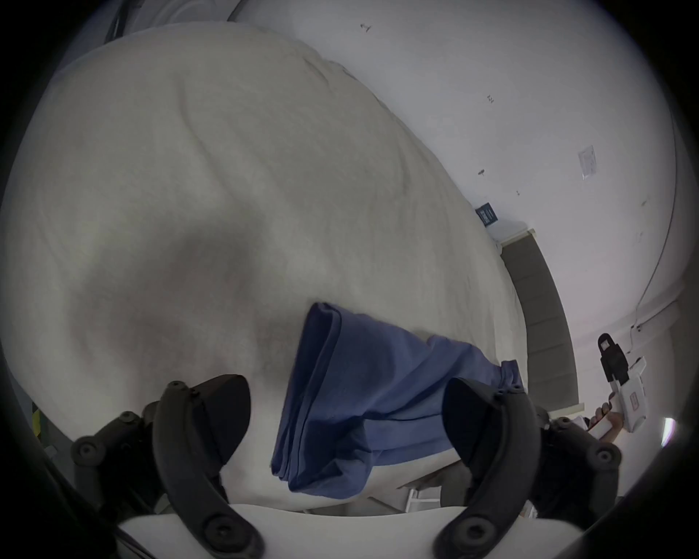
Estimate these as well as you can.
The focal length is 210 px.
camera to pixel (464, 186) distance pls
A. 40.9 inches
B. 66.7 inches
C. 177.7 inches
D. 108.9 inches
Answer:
A. 40.9 inches
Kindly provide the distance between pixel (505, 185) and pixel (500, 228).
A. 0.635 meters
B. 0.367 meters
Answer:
B. 0.367 meters
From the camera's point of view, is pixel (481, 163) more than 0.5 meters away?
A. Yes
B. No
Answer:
A. Yes
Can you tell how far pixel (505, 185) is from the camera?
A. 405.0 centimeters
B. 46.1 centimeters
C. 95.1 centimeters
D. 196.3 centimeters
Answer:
C. 95.1 centimeters
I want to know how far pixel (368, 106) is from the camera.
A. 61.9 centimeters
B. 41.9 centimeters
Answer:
B. 41.9 centimeters
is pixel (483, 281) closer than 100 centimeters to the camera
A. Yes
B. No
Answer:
A. Yes
